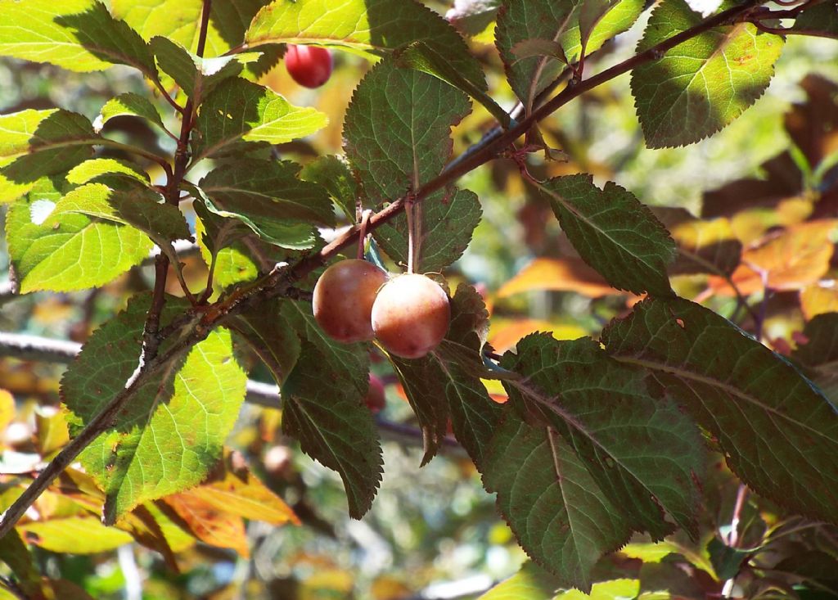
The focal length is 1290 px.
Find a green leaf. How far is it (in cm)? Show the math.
Pixel: (155, 411)
Opposite edges: (130, 509), (173, 298)
Span in pixels = √((173 − 130)² + (509 − 298)²) = 215 px
Physical span ≈ 7.1 cm
Distance = focal length × physical span / span in pixels = 1290 × 7.1 / 215 = 42.6 cm
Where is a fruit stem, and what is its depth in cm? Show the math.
Pixel: (362, 232)
Opposite edges: (358, 259), (367, 209)
Span in pixels = √((367 − 358)² + (259 − 209)²) = 51 px
Physical span ≈ 1.5 cm
Distance = focal length × physical span / span in pixels = 1290 × 1.5 / 51 = 37.9 cm
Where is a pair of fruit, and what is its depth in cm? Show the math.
Pixel: (381, 309)
Opposite edges: (314, 291), (447, 325)
Span in pixels = √((447 − 314)² + (325 − 291)²) = 137 px
Physical span ≈ 3.8 cm
Distance = focal length × physical span / span in pixels = 1290 × 3.8 / 137 = 35.8 cm
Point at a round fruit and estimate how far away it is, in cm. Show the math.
Pixel: (411, 316)
Opposite edges: (399, 355), (422, 275)
Span in pixels = √((422 − 399)² + (355 − 275)²) = 83 px
Physical span ≈ 2.3 cm
Distance = focal length × physical span / span in pixels = 1290 × 2.3 / 83 = 35.7 cm
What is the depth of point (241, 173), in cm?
40.3
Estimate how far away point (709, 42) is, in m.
0.406
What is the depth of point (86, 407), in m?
0.418
